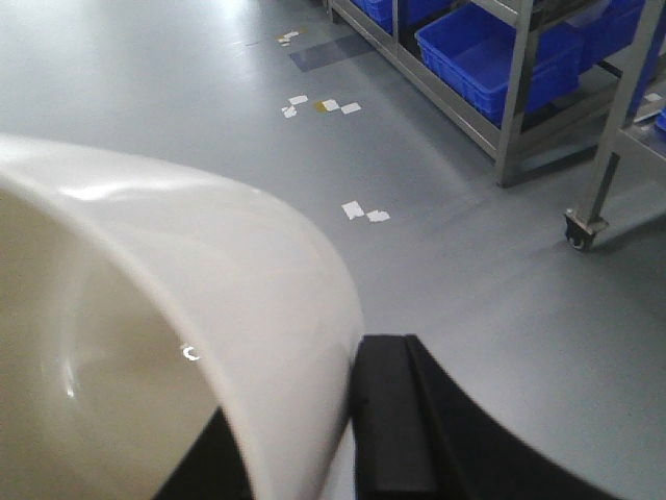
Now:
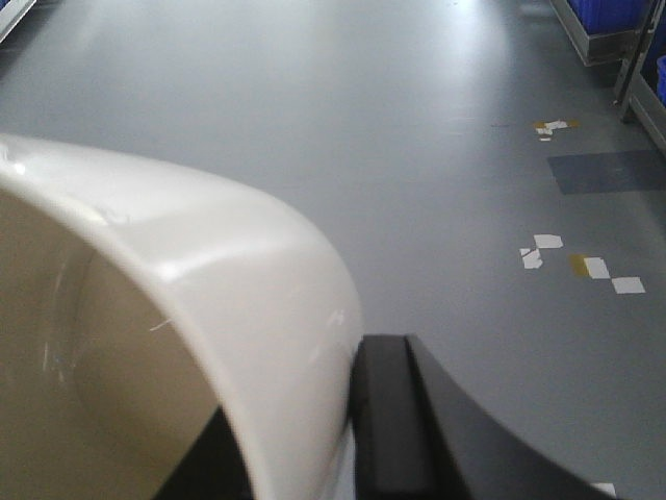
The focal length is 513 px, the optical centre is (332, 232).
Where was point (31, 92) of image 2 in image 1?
out of view
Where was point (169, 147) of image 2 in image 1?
[116, 127]
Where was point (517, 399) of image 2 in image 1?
[443, 293]
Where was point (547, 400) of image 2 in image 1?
[467, 290]
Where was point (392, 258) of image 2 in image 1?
[332, 199]
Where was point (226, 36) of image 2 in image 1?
[160, 26]
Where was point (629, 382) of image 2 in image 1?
[531, 269]
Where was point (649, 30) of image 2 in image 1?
out of view
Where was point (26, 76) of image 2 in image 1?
out of view
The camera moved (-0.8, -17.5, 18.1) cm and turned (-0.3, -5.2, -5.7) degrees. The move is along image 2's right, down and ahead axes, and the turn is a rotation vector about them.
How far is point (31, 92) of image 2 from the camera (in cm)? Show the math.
Same point in image 1: out of view, so can't triangulate
Estimated depth ≈ 219.7 cm
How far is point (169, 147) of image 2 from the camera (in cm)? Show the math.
Same point in image 1: (116, 127)
Lens distortion: small
With the camera's turn undone = (116, 127) rotated by (0.3, 5.2, 5.7) degrees = (180, 110)
Disparity in y = 110 - 147 = -37 px
Pixels from centre = 110 - 232 = -122 px
Depth = (focal length * move down - pixels from centre * move ahead) / disparity = (513 * (-17.5) - (-122) * 18.1) / (-37) = (-8977.5 - (-2208.2)) / (-37) = -6769.3 / (-37) = 183.0 cm
